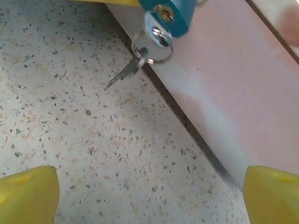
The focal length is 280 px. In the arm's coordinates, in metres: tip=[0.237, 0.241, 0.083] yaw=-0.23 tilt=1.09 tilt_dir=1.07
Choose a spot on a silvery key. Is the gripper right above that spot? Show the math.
Silvery key: pixel (159, 35)
Spot straight below the gripper: (88, 206)
Gap right in the picture ≈ -0.006 m, after correcting for the viewing angle (in raw pixels, the point is right of the landing spot)
Gap up in the picture ≈ 0.047 m
Picture right, in the arm's axes = (cos(yaw), sin(yaw)) = (cos(-0.23), sin(-0.23)) = (0.974, -0.228)
Picture up, in the arm's axes = (-sin(yaw), cos(yaw)) = (0.228, 0.974)
Move = gap right × picture right + gap up × picture up = -0.006 × (0.974, -0.228) + 0.047 × (0.228, 0.974) = (0.005, 0.047) m
Target = tip + move = (0.237, 0.241) + (0.005, 0.047) = (0.242, 0.288) m
Length of the move = √(0.005² + 0.047²) = 0.047 m
Lined up (within 0.02 m)? 0.047 ≥ 0.02, so no
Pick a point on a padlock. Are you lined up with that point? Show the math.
Padlock: pixel (168, 5)
Spot straight below the gripper: (88, 206)
Gap right in the picture ≈ -0.006 m, after correcting for the viewing angle (in raw pixels, the point is right of the landing spot)
Gap up in the picture ≈ 0.056 m
Picture right, in the arm's axes = (cos(yaw), sin(yaw)) = (cos(-0.23), sin(-0.23)) = (0.974, -0.228)
Picture up, in the arm's axes = (-sin(yaw), cos(yaw)) = (0.228, 0.974)
Move = gap right × picture right + gap up × picture up = -0.006 × (0.974, -0.228) + 0.056 × (0.228, 0.974) = (0.007, 0.056) m
Target = tip + move = (0.237, 0.241) + (0.007, 0.056) = (0.244, 0.297) m
Length of the move = √(0.007² + 0.056²) = 0.056 m
Lined up (within 0.02 m)? 0.056 ≥ 0.02, so no
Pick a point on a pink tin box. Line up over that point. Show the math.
Pink tin box: pixel (272, 69)
Spot straight below the gripper: (88, 206)
Gap right in the picture ≈ 0.058 m
Gap up in the picture ≈ 0.054 m
Picture right, in the arm's axes = (cos(yaw), sin(yaw)) = (cos(-0.23), sin(-0.23)) = (0.974, -0.228)
Picture up, in the arm's axes = (-sin(yaw), cos(yaw)) = (0.228, 0.974)
Move = gap right × picture right + gap up × picture up = 0.058 × (0.974, -0.228) + 0.054 × (0.228, 0.974) = (0.069, 0.039) m
Target = tip + move = (0.237, 0.241) + (0.069, 0.039) = (0.306, 0.280) m
Length of the move = √(0.069² + 0.039²) = 0.079 m
Already lined up (within 0.02 m)? 0.079 ≥ 0.02, so no
